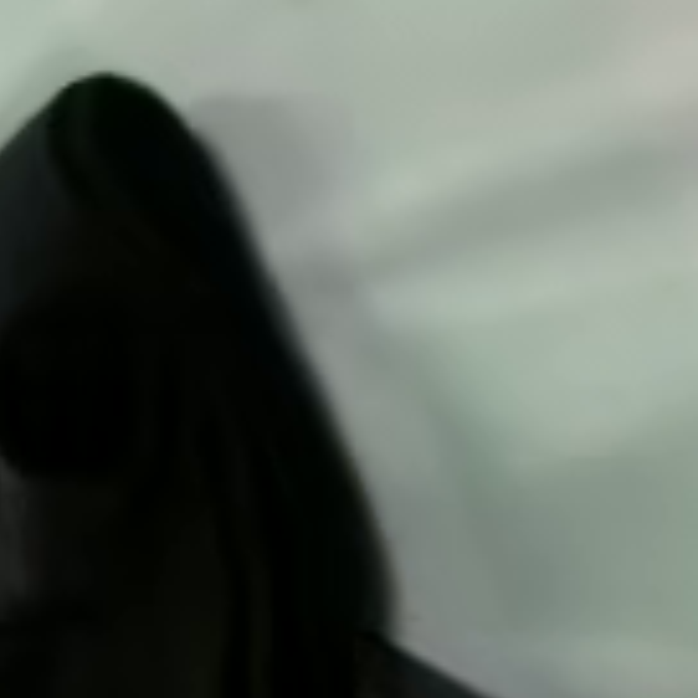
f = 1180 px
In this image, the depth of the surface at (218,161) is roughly 16 cm.
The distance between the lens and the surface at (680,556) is 14 cm.
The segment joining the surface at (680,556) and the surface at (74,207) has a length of 10 cm.
